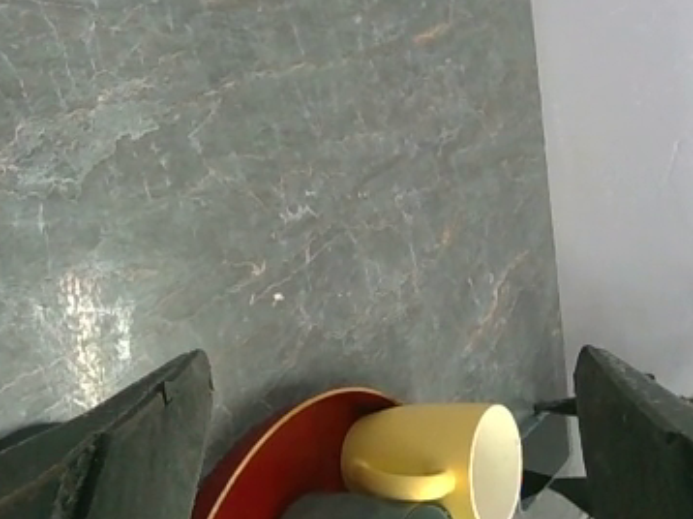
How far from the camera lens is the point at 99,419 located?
0.107 metres

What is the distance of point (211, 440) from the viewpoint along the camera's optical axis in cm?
42.3

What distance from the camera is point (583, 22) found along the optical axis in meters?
0.868

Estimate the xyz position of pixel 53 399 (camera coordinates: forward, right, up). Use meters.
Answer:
(0.346, -0.130, -0.063)

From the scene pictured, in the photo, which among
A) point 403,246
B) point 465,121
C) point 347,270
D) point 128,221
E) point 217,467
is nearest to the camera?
point 128,221

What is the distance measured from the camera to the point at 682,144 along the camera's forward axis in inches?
32.46

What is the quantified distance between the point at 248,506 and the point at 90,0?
0.914ft

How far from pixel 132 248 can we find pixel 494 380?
437 mm

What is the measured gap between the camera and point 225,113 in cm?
44.5

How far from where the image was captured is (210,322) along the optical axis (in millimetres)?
426

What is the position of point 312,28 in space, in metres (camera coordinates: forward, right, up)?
(0.517, -0.022, 0.157)

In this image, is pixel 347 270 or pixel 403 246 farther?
pixel 403 246

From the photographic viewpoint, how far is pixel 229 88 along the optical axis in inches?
17.63

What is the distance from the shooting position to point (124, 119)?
0.386m

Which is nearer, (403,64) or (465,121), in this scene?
(403,64)

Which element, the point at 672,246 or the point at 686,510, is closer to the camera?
the point at 686,510

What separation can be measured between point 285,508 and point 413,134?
313 millimetres

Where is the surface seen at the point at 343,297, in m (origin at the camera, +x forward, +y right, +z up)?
(0.530, -0.001, -0.026)

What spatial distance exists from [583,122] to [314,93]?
1.565 ft

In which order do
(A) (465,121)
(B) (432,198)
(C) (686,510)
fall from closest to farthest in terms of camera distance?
(C) (686,510)
(B) (432,198)
(A) (465,121)

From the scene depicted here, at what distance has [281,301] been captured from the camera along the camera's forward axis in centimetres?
47.7

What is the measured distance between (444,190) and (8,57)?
15.68 inches

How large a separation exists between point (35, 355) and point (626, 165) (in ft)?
2.333
